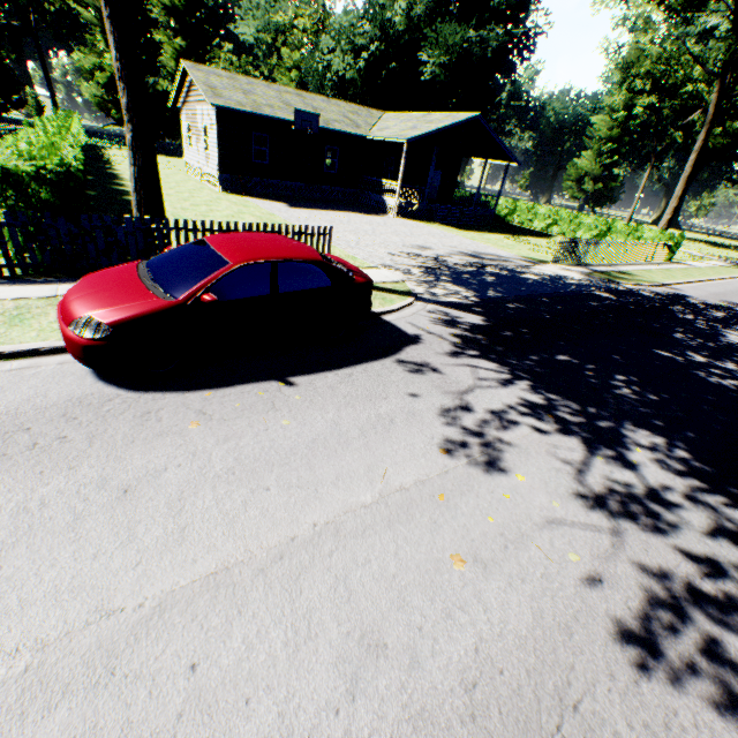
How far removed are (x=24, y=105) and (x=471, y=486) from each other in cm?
8516

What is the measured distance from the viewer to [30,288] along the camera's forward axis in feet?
22.8

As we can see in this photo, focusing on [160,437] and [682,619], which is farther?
[160,437]

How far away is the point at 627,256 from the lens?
2189 centimetres

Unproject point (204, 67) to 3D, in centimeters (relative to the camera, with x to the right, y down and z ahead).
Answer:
(-1042, -1913, 2341)

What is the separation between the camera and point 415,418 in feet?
17.5

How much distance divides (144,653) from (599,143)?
9087 centimetres

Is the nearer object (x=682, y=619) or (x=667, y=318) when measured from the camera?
(x=682, y=619)

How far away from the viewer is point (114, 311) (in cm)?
480

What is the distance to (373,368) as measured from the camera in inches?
254

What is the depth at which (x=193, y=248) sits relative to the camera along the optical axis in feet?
19.4

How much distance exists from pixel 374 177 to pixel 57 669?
1208 inches

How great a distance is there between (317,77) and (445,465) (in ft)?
177

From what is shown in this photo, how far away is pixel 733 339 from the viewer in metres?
11.3

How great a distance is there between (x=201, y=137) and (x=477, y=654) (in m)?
30.2

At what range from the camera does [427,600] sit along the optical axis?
311cm

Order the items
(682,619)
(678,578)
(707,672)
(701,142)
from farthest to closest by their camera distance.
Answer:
(701,142) → (678,578) → (682,619) → (707,672)

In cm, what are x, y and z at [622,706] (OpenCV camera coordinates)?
(182, 243, 266)

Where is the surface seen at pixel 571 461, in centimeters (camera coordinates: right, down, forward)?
(274, 126, 500)

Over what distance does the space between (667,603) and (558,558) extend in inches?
37.5

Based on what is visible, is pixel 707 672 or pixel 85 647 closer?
pixel 85 647

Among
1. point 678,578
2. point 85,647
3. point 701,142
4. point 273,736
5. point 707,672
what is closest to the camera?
point 273,736

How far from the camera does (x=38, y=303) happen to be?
6.47 m
